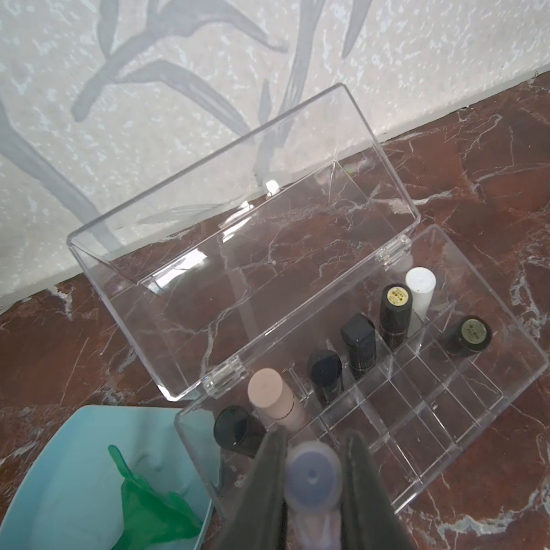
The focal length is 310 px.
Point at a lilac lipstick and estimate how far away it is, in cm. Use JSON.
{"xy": [313, 475], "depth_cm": 7.9}
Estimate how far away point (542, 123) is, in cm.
36.8
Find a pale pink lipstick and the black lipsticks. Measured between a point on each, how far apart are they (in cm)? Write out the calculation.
Pale pink lipstick: at (272, 394), depth ≈ 15.7 cm
Black lipsticks: at (358, 343), depth ≈ 18.0 cm
Difference across the image ≈ 5.1 cm
Depth difference = 18.0 - 15.7 = 2.3 cm
Straight-line distance = √(difference across the image² + depth difference²) = √(5.1² + 2.3²) = 5.6 cm
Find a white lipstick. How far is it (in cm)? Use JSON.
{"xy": [419, 291], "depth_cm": 19.7}
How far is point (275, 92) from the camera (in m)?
0.347
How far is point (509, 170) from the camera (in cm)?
33.7
